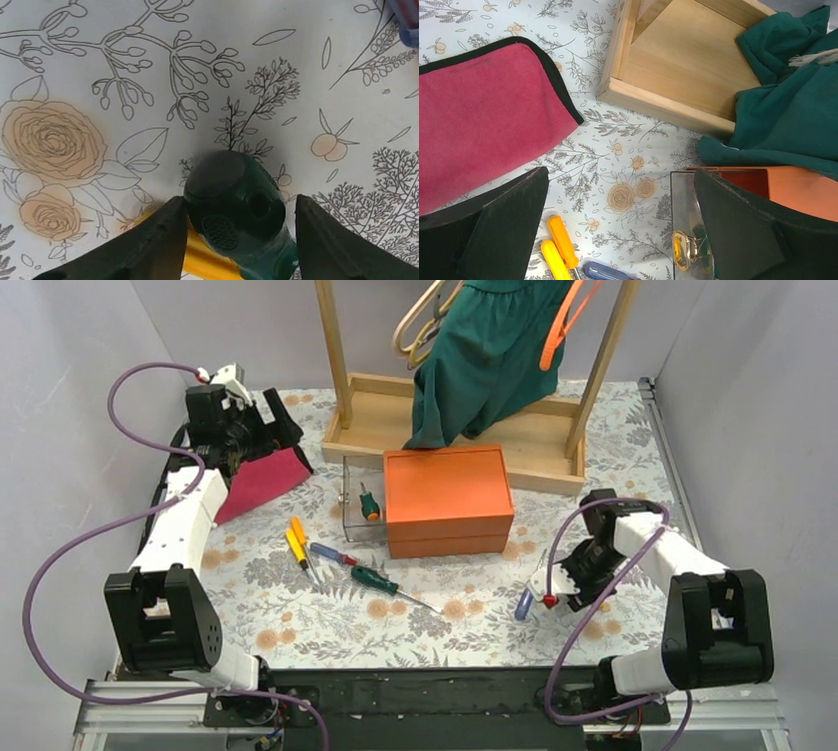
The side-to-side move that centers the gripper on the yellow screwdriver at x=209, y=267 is 1.3 cm left.
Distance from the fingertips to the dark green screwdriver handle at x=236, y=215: 1.9 cm.
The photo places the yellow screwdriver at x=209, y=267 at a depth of 15.9 cm.
